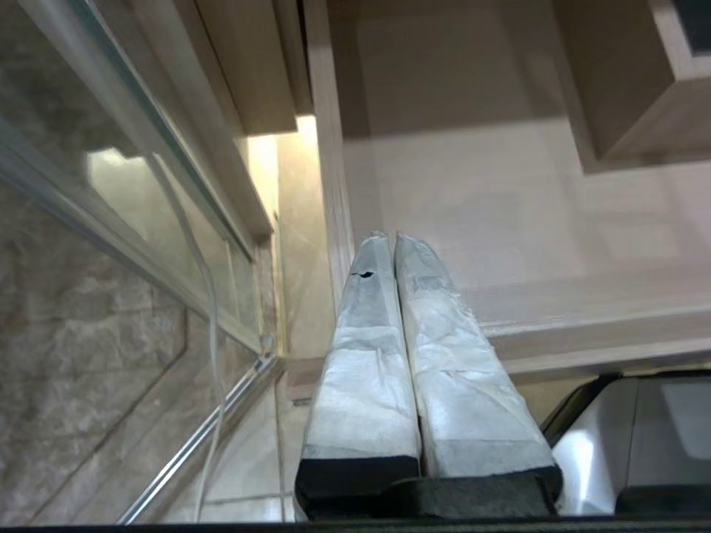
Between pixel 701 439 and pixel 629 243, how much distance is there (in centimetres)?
17.5

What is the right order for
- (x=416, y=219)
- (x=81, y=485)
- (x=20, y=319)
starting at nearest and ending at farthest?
(x=416, y=219), (x=81, y=485), (x=20, y=319)

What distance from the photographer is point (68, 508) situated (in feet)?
1.857

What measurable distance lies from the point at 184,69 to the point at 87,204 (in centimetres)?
17.7

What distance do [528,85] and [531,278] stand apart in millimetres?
204

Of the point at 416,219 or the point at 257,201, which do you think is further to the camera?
the point at 257,201

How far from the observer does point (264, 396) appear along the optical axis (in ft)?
2.076

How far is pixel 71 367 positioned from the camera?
0.624 meters

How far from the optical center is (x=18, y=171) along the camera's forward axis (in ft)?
0.598

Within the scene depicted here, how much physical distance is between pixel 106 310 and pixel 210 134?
1.161ft

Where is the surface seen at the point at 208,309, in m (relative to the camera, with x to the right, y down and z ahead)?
(-0.124, 0.037, 0.398)

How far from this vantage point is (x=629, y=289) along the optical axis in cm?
42.5

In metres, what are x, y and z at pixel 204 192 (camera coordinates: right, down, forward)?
(-0.148, -0.071, 0.462)

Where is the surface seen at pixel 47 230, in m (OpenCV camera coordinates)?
(-0.455, -0.053, 0.695)

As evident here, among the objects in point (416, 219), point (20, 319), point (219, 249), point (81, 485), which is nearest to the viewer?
point (416, 219)

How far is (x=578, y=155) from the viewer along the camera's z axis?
46.4cm

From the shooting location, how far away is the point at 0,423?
23.61 inches

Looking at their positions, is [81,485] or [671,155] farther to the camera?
[81,485]

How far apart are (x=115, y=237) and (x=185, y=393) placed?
41.4cm

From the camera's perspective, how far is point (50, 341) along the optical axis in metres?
0.637

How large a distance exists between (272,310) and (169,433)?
7.89 inches

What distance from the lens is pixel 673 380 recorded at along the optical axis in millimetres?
412

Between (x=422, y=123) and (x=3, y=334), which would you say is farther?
(x=3, y=334)
